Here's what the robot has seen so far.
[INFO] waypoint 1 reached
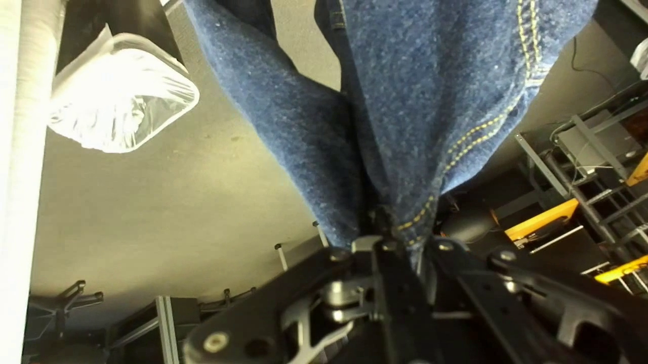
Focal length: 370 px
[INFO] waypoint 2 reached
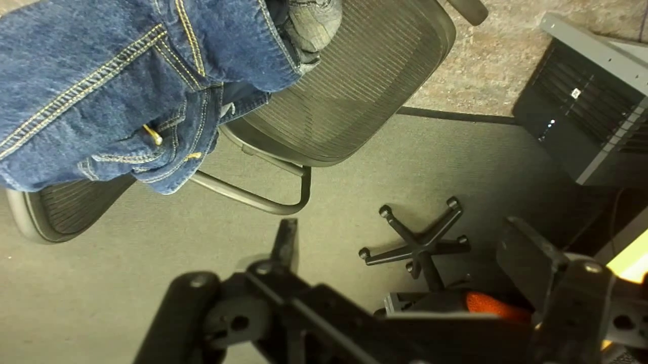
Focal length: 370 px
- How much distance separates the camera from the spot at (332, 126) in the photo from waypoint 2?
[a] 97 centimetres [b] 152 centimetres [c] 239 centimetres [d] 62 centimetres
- [a]
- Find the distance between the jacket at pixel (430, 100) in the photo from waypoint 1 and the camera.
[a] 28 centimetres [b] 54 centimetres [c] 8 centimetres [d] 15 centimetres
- [d]
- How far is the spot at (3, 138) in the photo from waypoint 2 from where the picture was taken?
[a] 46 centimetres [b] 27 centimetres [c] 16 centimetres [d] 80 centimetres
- [b]
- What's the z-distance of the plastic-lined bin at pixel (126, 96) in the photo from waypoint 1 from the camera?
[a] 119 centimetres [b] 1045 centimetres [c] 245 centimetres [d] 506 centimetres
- [a]
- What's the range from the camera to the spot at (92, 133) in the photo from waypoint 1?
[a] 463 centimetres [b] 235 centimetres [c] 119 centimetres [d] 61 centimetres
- [c]
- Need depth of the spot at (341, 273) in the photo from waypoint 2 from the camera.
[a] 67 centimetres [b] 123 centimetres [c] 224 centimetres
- [c]
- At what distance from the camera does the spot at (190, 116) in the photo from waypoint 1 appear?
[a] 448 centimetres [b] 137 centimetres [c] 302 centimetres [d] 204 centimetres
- [d]
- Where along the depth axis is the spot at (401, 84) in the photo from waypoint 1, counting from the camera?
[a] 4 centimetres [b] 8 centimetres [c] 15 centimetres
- [c]
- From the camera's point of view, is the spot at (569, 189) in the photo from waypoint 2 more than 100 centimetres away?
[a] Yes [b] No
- [a]
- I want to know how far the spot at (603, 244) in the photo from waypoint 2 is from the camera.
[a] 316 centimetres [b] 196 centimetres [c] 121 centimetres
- [b]
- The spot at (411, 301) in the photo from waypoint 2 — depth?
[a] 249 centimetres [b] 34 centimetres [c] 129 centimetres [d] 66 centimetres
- [a]
